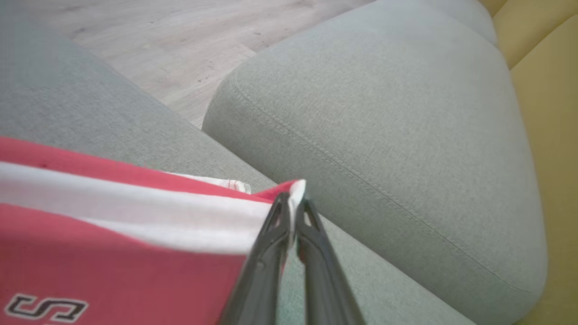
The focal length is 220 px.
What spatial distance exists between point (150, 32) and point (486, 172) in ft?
3.696

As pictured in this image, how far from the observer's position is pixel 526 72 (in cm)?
73.0

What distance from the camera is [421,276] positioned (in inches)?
10.94

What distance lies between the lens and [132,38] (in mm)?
793

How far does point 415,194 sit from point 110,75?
36.1cm

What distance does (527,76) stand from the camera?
28.10 inches

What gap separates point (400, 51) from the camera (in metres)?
0.435

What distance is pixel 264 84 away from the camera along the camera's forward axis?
305mm

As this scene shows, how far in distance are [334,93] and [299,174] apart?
12.5 centimetres

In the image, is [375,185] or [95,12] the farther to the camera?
[95,12]

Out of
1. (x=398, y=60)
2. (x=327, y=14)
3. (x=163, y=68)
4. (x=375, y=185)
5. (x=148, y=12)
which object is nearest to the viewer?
(x=375, y=185)

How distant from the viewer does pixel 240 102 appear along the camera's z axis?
30.4 cm

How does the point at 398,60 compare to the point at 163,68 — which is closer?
the point at 398,60

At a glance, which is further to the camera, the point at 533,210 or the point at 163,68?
the point at 163,68

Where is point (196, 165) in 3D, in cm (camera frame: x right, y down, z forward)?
(-8.2, -1.3, 19.5)

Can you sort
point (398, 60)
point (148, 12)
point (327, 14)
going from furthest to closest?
point (327, 14) → point (148, 12) → point (398, 60)

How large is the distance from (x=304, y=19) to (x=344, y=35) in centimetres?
106.9

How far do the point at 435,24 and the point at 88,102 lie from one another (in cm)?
86.9

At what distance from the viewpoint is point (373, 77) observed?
34.8 cm

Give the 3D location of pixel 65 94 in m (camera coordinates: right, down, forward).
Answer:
(-0.193, -0.075, 0.184)

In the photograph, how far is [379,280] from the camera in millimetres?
190

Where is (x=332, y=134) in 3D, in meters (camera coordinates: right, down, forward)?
(0.055, -0.059, 0.285)

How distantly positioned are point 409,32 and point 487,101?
0.791 feet
